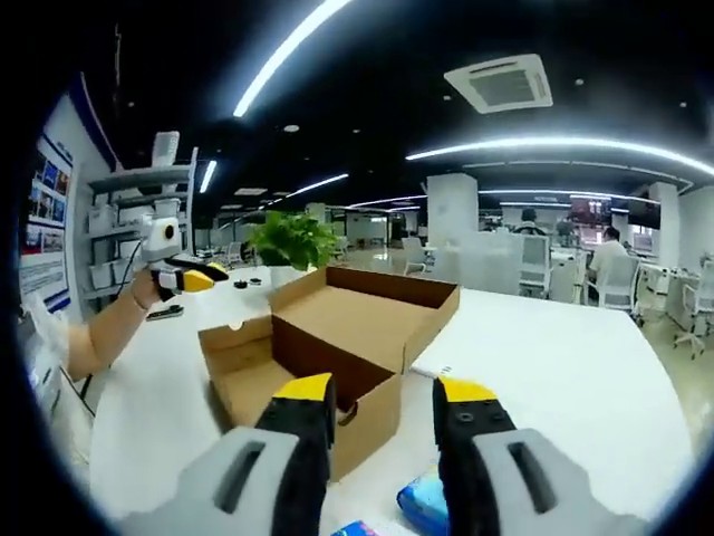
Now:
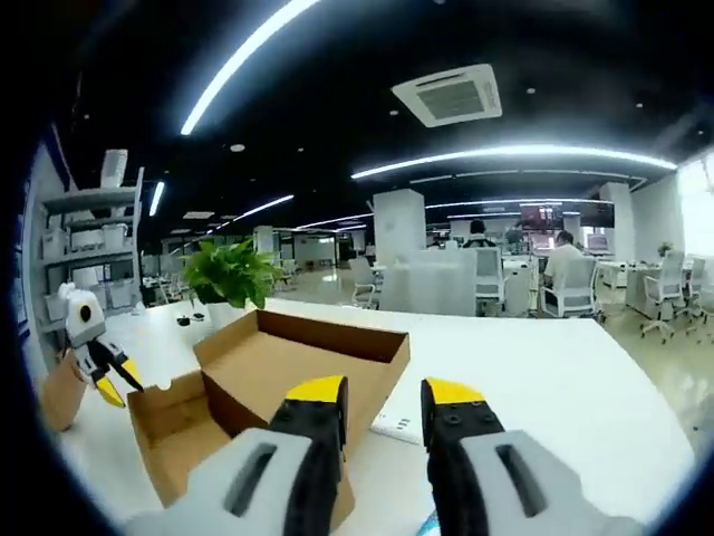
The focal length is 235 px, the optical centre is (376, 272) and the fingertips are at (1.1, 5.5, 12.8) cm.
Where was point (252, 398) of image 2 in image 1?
[322, 335]
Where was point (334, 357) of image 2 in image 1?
[391, 304]
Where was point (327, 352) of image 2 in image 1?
[386, 299]
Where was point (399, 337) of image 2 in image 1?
[451, 287]
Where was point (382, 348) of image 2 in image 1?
[433, 297]
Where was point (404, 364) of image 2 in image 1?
[452, 311]
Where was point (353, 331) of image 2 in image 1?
[411, 281]
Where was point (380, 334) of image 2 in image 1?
[435, 284]
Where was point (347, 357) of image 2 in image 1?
[402, 304]
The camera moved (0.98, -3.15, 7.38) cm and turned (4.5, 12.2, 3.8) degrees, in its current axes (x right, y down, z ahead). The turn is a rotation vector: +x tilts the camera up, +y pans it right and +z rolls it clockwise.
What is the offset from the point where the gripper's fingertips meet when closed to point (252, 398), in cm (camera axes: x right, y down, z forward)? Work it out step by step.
Match in image 1: (322, 335)
Lens distortion: too large to triangulate
Depth by eye: about 22.0 cm
Right of the camera: about -14.8 cm
Down from the camera: about 15.0 cm
From the fingertips = (right, down, depth) - fingertips = (-14.8, 15.0, 22.0) - (1.1, 5.5, 12.8) = (-15.9, 9.5, 9.2) cm
Is that point where the fingertips would close? no
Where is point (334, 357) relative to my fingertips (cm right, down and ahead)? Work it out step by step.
Match in image 1: (391, 304)
Lens distortion: too large to triangulate
Depth by eye: about 29.0 cm
Right of the camera: about -5.6 cm
Down from the camera: about 11.3 cm
From the fingertips = (right, down, depth) - fingertips = (-5.6, 11.3, 29.0) - (1.1, 5.5, 12.8) = (-6.7, 5.8, 16.2) cm
Is that point where the fingertips would close? no
